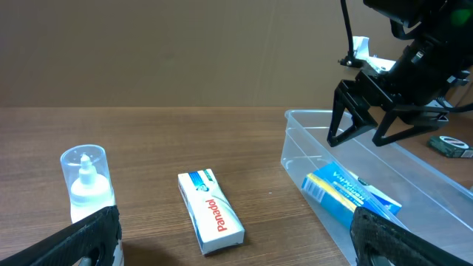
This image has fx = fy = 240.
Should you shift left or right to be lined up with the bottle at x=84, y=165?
left
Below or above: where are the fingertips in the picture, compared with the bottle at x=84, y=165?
below
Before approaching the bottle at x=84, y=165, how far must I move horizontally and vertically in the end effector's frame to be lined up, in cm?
12 centimeters to the left, 3 centimeters down
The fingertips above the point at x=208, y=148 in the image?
nope
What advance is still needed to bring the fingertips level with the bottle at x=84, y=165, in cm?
8 centimeters
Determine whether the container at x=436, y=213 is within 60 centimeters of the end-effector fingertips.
yep
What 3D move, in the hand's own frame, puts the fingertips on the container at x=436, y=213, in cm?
25 centimeters to the right, 15 centimeters down, 15 centimeters forward
